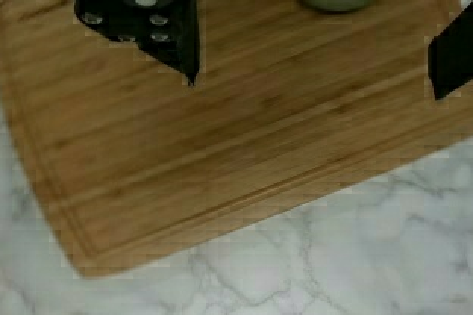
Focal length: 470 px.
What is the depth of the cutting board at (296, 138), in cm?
42.2
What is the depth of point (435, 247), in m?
0.415
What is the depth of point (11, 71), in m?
0.436
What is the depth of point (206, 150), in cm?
41.7
